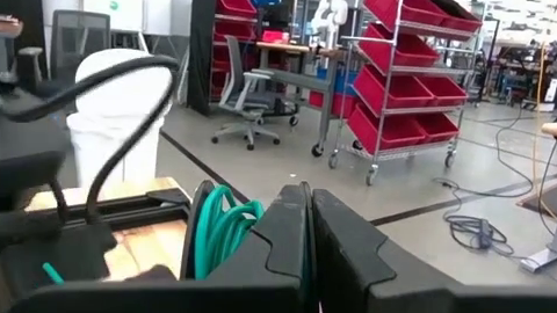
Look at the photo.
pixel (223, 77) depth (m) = 4.59
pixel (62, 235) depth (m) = 0.21
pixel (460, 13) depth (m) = 3.09
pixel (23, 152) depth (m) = 0.20
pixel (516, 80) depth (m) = 5.74
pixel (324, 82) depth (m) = 3.42
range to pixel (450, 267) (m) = 1.98
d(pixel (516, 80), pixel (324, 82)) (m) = 4.02
